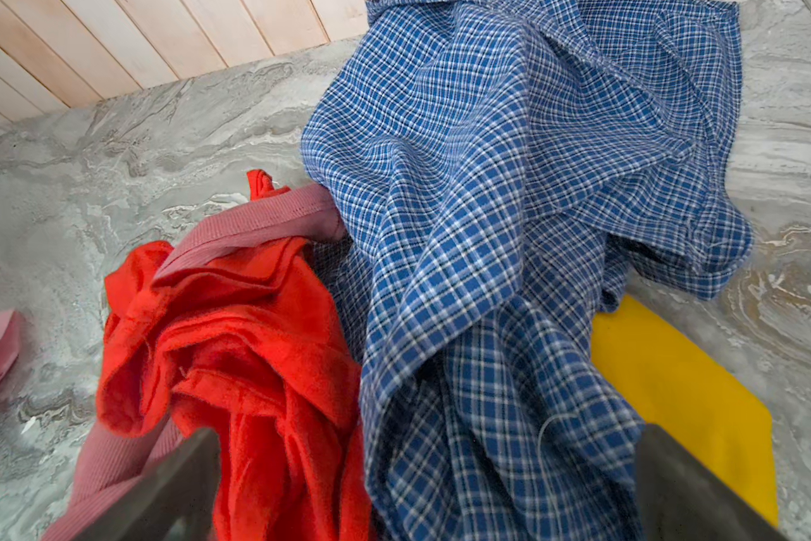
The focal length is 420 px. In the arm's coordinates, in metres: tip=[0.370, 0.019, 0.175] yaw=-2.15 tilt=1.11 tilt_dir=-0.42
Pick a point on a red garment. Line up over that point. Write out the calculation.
Red garment: pixel (224, 343)
Spot straight below the gripper: (462, 471)
Error right in the image ~ -0.090 m
Error up in the image ~ 0.043 m
Image right, in the arm's axes = (cos(yaw), sin(yaw)) = (cos(-2.15), sin(-2.15)) = (-0.547, -0.837)
Image up, in the arm's axes = (-sin(yaw), cos(yaw)) = (0.837, -0.547)
Move = error right * image right + error up * image up = -0.090 * (-0.547, -0.837) + 0.043 * (0.837, -0.547) = (0.085, 0.052) m
Target = tip + move = (0.370, 0.019) + (0.085, 0.052) = (0.455, 0.071) m
Distance to move = sqrt(0.085**2 + 0.052**2) = 0.100 m
Lined up before moving (within 0.02 m)? 0.100 >= 0.02, so no
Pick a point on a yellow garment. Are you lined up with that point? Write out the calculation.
Yellow garment: pixel (675, 385)
Spot straight below the gripper: (462, 471)
Error right in the image ~ 0.080 m
Error up in the image ~ 0.032 m
Image right, in the arm's axes = (cos(yaw), sin(yaw)) = (cos(-2.15), sin(-2.15)) = (-0.547, -0.837)
Image up, in the arm's axes = (-sin(yaw), cos(yaw)) = (0.837, -0.547)
Move = error right * image right + error up * image up = 0.080 * (-0.547, -0.837) + 0.032 * (0.837, -0.547) = (-0.017, -0.084) m
Target = tip + move = (0.370, 0.019) + (-0.017, -0.084) = (0.353, -0.065) m
Distance to move = sqrt((-0.017)**2 + (-0.084)**2) = 0.086 m
Lined up (within 0.02 m)? 0.086 >= 0.02, so no
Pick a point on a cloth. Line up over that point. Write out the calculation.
Cloth: pixel (524, 124)
Spot straight below the gripper: (462, 471)
Error right in the image ~ 0.035 m
Error up in the image ~ 0.109 m
Image right, in the arm's axes = (cos(yaw), sin(yaw)) = (cos(-2.15), sin(-2.15)) = (-0.547, -0.837)
Image up, in the arm's axes = (-sin(yaw), cos(yaw)) = (0.837, -0.547)
Move = error right * image right + error up * image up = 0.035 * (-0.547, -0.837) + 0.109 * (0.837, -0.547) = (0.072, -0.089) m
Target = tip + move = (0.370, 0.019) + (0.072, -0.089) = (0.442, -0.070) m
Distance to move = sqrt(0.072**2 + (-0.089)**2) = 0.114 m
Lined up before moving (within 0.02 m)? 0.114 >= 0.02, so no
